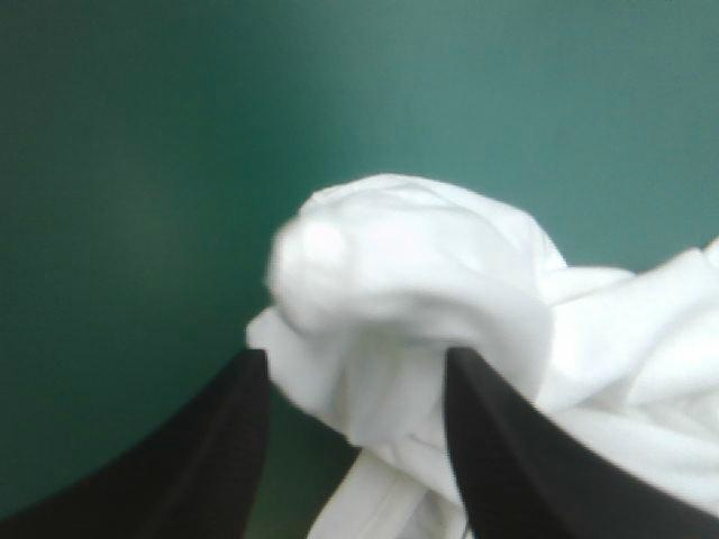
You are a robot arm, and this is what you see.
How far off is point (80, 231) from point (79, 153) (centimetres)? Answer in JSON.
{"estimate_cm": 3.9}
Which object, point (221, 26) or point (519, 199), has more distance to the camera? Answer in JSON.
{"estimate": "point (221, 26)"}
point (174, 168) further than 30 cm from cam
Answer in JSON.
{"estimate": false}
